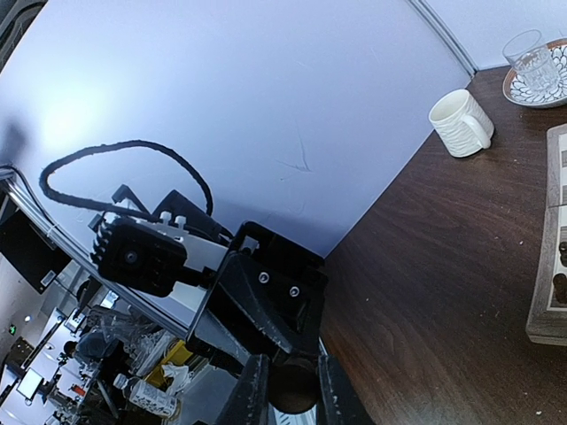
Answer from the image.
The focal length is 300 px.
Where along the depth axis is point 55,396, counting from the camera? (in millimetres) 1946 millimetres.
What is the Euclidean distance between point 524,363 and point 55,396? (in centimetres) 350.8 centimetres.
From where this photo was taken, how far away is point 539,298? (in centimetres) 20.2 centimetres.
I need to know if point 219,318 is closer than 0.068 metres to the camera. Nope.
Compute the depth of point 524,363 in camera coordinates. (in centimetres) 19.3 centimetres.
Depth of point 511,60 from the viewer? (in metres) 0.360 metres.
